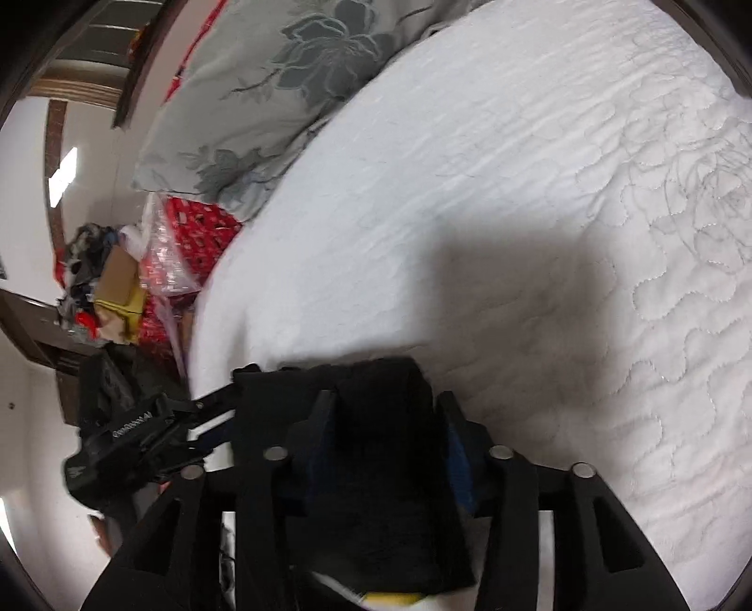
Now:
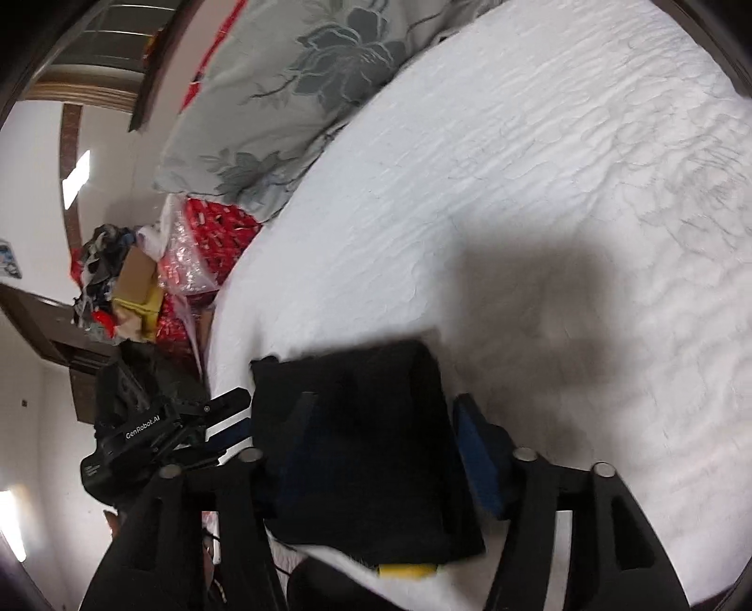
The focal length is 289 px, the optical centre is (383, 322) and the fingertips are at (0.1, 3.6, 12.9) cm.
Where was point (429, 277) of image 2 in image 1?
[414, 282]
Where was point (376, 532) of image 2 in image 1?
[365, 556]
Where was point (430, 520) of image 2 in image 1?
[420, 547]
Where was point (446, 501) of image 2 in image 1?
[433, 529]
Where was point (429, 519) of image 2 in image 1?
[419, 545]
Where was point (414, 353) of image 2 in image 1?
[408, 368]
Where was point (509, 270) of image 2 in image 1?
[504, 276]
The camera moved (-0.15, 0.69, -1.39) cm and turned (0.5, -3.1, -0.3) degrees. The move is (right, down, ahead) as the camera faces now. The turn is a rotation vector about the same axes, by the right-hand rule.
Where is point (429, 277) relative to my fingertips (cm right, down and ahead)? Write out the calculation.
In image 1: (414, 282)
Lens distortion: small
Without the rotation = (414, 282) rotated by (-0.5, 3.1, 0.3) degrees = (430, 284)
Disparity in y = 284 - 277 = 7 px, too small to triangulate
Estimated depth ~ 16.9 cm
Right of the camera = (x - centre x) * depth / focal length = (429 - 383) * 16.9 / 289 = 2.7 cm
Down from the camera = (y - centre y) * depth / focal length = (277 - 322) * 16.9 / 289 = -2.6 cm
Offset = (right, down, depth) - fingertips = (2.7, -2.6, 16.9) - (0.1, 3.6, 12.9) = (2.6, -6.2, 4.0) cm
Would the fingertips close on that exact spot? no
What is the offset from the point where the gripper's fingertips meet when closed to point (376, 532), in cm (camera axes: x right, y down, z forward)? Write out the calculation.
In image 1: (365, 556)
Lens distortion: too large to triangulate
Estimated depth ~ 12.2 cm
Right of the camera ~ -0.4 cm
Down from the camera ~ 10.9 cm
Offset = (right, down, depth) - fingertips = (-0.4, 10.9, 12.2) - (0.1, 3.6, 12.9) = (-0.5, 7.3, -0.7) cm
Would the fingertips close on that exact spot? no
